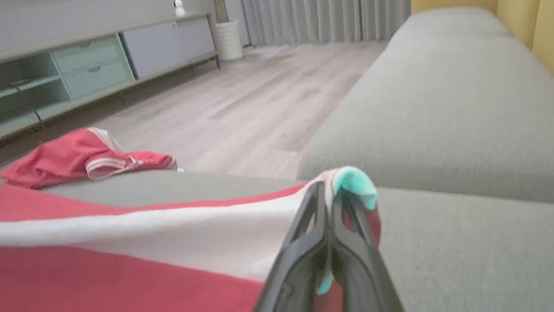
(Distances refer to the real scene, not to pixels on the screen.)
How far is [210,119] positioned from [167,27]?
112.5 centimetres

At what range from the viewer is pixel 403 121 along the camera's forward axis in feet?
1.98

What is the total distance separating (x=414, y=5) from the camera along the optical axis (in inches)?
97.78

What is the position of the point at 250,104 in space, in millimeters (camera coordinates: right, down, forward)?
(-157, -321, 2092)

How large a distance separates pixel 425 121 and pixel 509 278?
1.288 feet

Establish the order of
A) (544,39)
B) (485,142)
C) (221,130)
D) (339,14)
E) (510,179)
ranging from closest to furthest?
(510,179) < (485,142) < (544,39) < (221,130) < (339,14)

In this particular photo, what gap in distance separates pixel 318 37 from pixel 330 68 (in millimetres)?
1373

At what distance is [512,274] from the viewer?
246 mm

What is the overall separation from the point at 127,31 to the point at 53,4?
1.535 feet

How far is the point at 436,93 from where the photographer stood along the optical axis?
684 millimetres

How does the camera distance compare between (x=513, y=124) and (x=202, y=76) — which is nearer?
(x=513, y=124)

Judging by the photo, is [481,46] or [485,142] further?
[481,46]

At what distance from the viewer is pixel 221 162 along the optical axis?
142.8cm

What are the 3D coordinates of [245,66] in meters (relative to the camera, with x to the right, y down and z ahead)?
(-0.286, -0.838, 3.161)

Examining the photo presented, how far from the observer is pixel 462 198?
0.37m

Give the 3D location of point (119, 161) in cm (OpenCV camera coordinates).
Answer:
(-27.5, 1.0, 61.9)

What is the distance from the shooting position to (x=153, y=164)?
0.64m

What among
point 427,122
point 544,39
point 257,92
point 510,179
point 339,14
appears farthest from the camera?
point 339,14

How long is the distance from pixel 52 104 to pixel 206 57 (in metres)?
1.35

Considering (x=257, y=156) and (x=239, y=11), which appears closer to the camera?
(x=257, y=156)

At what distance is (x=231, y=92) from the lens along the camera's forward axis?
2.40 meters

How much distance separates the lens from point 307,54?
3292 millimetres

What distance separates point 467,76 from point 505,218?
1.929 ft
